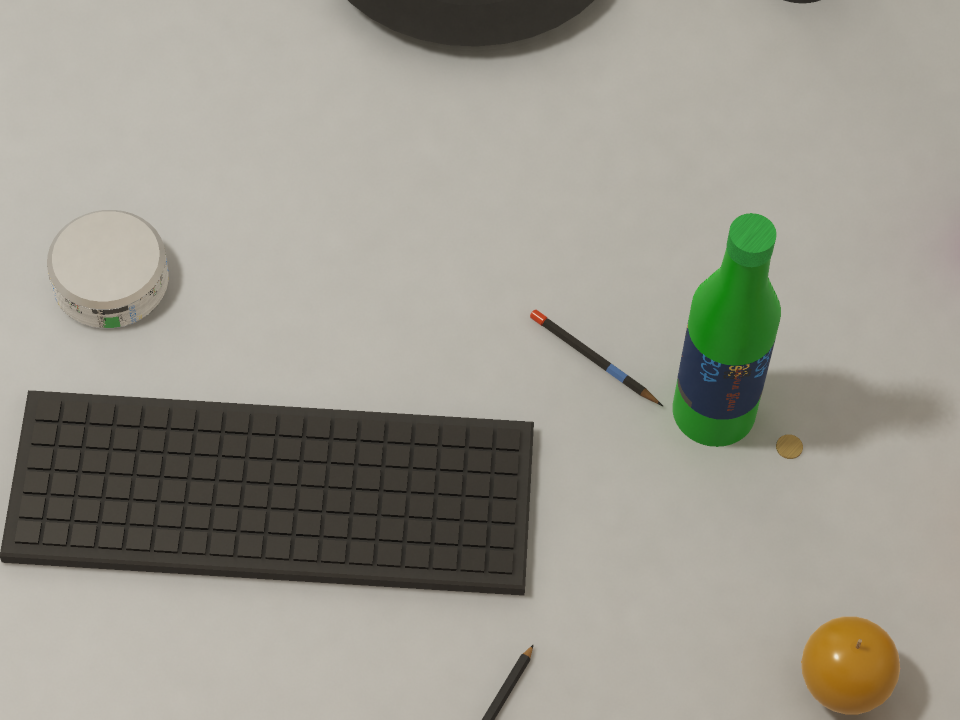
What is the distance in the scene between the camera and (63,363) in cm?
177.5

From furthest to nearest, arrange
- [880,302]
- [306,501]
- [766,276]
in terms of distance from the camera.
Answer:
[880,302]
[306,501]
[766,276]

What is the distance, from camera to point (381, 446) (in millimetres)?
1728

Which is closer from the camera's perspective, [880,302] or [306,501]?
[306,501]

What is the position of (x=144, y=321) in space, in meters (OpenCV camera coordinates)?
(-0.243, -0.028, 1.794)

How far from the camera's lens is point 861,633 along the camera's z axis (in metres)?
1.621

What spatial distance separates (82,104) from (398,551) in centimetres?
45.6

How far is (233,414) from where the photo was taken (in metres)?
1.738

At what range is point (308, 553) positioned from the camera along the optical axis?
1.685 metres

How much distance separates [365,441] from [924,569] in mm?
397

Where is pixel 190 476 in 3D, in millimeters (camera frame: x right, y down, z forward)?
(-201, 81, 1716)

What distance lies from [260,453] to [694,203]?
387mm

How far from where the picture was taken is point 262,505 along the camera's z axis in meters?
1.703

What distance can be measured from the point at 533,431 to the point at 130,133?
399mm

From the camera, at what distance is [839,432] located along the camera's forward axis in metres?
1.762

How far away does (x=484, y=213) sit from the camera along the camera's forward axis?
1849 mm

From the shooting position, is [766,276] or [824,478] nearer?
[766,276]
